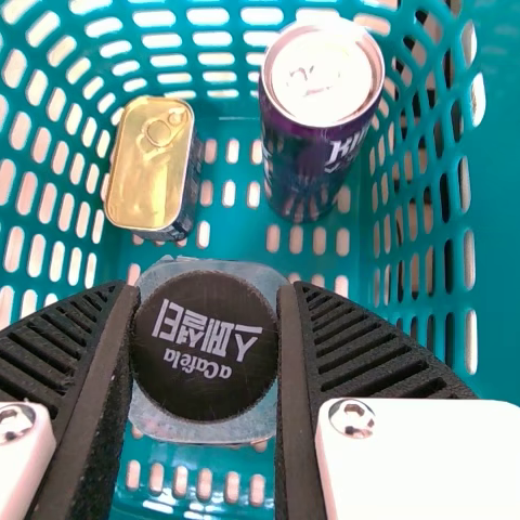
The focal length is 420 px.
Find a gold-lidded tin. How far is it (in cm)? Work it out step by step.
Location: (148, 168)
Opposite edges: (112, 161), (199, 174)
Size in pixels = sqrt((199 - 112)^2 + (174 - 161)^2) = 88 px
True size ≈ 6.6 cm
Distance = focal length * true size / size in pixels = 420 * 6.6 / 88 = 31.5 cm
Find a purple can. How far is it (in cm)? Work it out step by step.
Location: (313, 145)
Opposite edges: (259, 95), (364, 139)
Size in pixels = sqrt((364 - 259)^2 + (139 - 95)^2) = 114 px
True size ≈ 5.5 cm
Distance = focal length * true size / size in pixels = 420 * 5.5 / 114 = 20.3 cm
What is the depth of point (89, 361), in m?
0.09
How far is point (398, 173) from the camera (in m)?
0.26
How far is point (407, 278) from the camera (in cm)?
23.7
